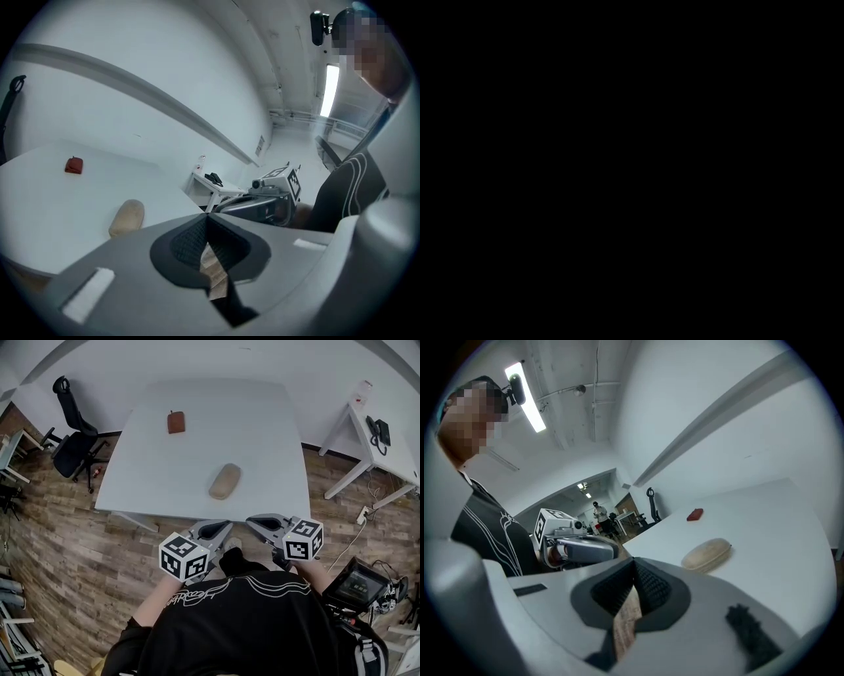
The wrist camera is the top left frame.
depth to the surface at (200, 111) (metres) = 1.087
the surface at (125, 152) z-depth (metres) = 0.811
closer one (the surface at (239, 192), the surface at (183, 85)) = surface at (183, 85)
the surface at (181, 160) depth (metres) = 1.279
